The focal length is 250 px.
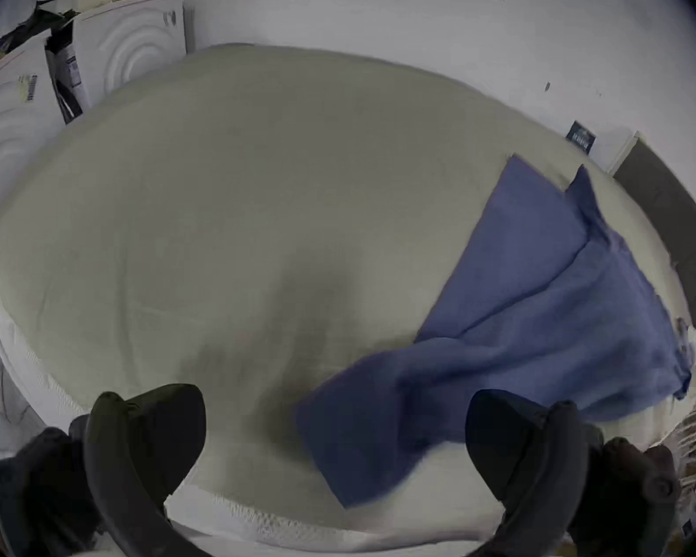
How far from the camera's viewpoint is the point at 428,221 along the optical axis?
0.667ft

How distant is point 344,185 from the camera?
210mm

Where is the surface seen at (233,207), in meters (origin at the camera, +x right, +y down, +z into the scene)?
(-0.091, -0.057, 0.180)

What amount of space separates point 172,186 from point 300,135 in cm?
14.9

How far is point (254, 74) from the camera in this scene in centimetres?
38.4

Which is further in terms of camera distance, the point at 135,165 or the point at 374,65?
the point at 374,65

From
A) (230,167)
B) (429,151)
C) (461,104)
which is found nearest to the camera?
(230,167)

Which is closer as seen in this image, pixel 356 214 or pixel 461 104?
pixel 356 214

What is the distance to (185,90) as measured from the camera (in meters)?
0.320

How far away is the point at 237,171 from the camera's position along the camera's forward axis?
203 millimetres

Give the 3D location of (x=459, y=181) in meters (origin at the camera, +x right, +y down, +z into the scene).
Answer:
(0.127, -0.109, 0.250)

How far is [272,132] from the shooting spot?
0.246 meters

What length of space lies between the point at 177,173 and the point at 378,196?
7.77 inches

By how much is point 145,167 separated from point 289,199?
0.181m

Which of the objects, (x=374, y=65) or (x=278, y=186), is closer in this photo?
(x=278, y=186)

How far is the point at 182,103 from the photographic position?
28.2 cm

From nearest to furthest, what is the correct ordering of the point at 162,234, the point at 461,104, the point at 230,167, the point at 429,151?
1. the point at 162,234
2. the point at 230,167
3. the point at 429,151
4. the point at 461,104

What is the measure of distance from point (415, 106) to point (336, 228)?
14.49 inches

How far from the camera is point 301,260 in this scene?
0.166 meters

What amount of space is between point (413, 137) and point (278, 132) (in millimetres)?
175

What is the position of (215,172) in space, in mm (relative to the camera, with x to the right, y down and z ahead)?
(-124, -101, 199)

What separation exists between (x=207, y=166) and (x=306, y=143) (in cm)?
10.7

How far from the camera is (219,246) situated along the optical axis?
16.1 centimetres
